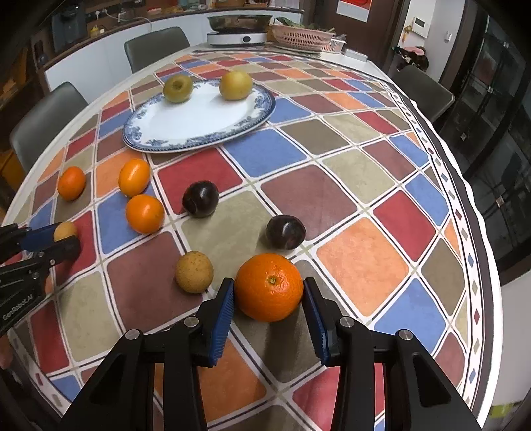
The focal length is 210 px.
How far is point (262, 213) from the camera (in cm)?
16.7
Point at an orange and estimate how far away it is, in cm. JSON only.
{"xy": [268, 283], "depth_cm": 10.3}
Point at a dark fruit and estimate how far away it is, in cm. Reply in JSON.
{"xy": [201, 196], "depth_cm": 14.1}
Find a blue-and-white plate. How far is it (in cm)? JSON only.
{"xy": [161, 126], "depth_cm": 22.2}
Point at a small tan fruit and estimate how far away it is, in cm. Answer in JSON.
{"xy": [194, 270], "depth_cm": 11.7}
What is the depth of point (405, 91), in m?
0.493
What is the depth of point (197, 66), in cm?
38.6
